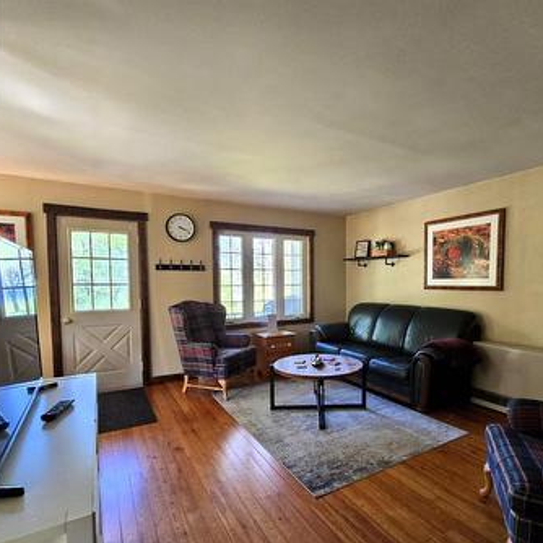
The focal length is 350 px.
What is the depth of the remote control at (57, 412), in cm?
152.8
